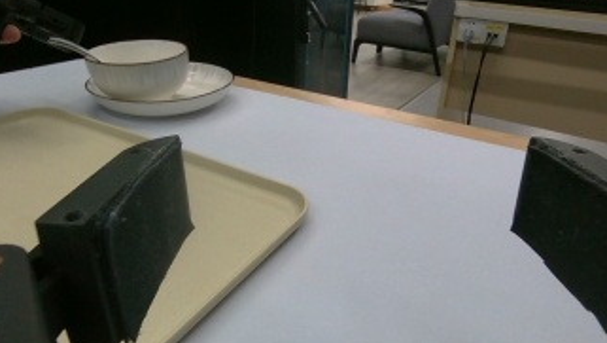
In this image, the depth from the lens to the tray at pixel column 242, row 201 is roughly 336 millimeters.
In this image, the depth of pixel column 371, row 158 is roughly 416 millimeters.
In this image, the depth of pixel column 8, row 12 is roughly 401 millimeters.
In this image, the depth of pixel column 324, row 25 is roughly 1906 millimeters.
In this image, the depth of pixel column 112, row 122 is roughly 490 millimeters.
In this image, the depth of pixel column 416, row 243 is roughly 292 millimeters.
